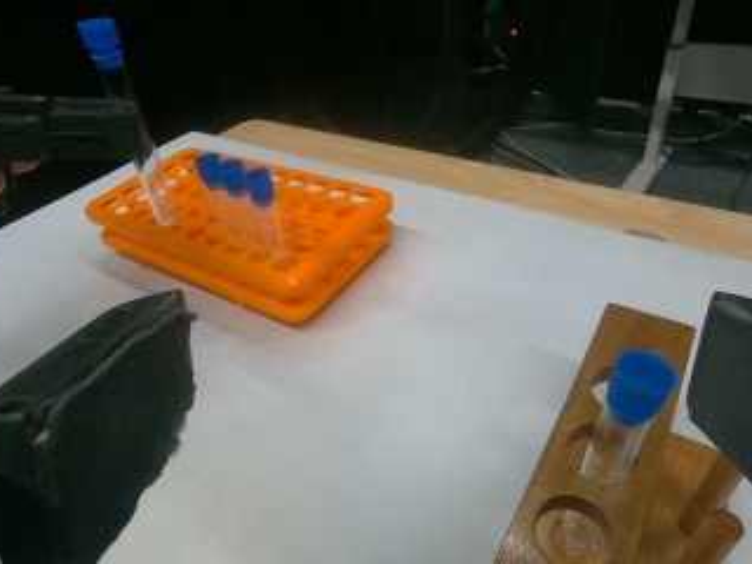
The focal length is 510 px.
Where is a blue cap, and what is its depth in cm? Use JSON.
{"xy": [645, 379], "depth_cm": 14.2}
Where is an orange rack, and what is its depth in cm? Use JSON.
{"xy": [334, 210], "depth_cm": 38.1}
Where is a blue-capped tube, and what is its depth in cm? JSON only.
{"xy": [99, 31], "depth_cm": 23.8}
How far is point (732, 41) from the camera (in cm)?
159.0
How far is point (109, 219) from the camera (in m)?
0.415
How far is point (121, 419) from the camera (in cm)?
6.9
